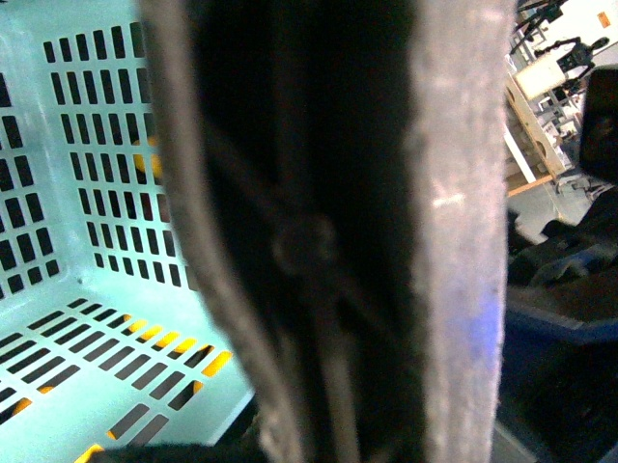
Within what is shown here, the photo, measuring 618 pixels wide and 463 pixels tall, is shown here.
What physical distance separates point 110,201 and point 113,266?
6.1 cm

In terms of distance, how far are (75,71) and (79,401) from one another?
220 millimetres

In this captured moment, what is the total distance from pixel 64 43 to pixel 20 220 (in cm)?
13.4

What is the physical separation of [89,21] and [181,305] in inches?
8.07

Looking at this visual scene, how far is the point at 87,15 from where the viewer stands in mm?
244

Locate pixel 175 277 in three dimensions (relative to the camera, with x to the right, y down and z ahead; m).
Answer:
(-0.105, 0.032, 0.304)

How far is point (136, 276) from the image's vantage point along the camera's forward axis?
316 mm

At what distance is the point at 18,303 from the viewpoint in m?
0.297

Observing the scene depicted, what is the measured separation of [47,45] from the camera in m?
0.263

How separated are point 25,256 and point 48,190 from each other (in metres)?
0.055

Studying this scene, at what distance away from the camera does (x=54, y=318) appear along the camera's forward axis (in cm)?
30.6

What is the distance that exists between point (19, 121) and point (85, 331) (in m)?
0.162

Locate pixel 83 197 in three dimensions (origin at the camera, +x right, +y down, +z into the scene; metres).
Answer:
(-0.178, -0.032, 0.303)

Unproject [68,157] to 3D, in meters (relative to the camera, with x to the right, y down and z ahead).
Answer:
(-0.185, -0.061, 0.293)

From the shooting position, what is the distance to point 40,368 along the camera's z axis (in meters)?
0.262

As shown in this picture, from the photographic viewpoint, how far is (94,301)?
322mm

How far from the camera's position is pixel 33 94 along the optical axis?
27.7 centimetres

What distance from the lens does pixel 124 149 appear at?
272 millimetres
